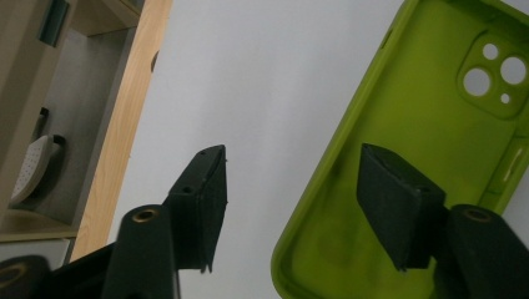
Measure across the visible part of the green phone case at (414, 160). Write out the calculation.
Real size ≈ 7.8 cm
Opposite edges: (341, 123), (504, 207)
Size in pixels = sqrt((504 - 341)^2 + (207 - 123)^2) = 183 px
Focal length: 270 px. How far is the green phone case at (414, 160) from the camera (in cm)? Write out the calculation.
Depth = focal length * real size / size in pixels = 270 * 7.8 / 183 = 11.5 cm
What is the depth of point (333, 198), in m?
0.122
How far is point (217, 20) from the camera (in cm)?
33.3
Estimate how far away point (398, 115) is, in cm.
12.1
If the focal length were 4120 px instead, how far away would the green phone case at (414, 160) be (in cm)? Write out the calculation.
Depth = focal length * real size / size in pixels = 4120 * 7.8 / 183 = 175.6 cm
